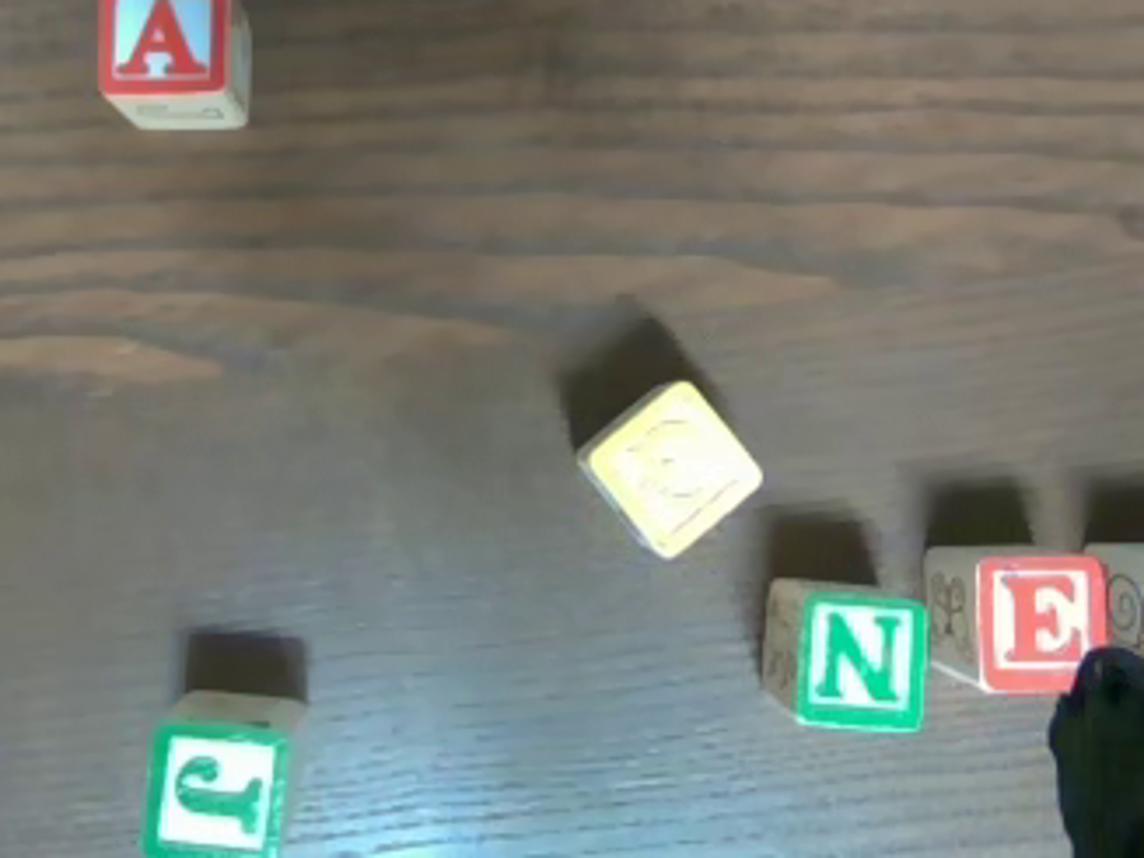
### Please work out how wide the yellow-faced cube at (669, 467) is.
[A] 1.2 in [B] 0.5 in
[A]

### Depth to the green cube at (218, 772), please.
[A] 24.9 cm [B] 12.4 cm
[A]

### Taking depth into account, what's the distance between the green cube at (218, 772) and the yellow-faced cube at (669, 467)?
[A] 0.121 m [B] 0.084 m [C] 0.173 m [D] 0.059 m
[A]

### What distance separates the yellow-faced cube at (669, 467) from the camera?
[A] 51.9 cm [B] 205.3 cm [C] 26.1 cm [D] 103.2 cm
[C]

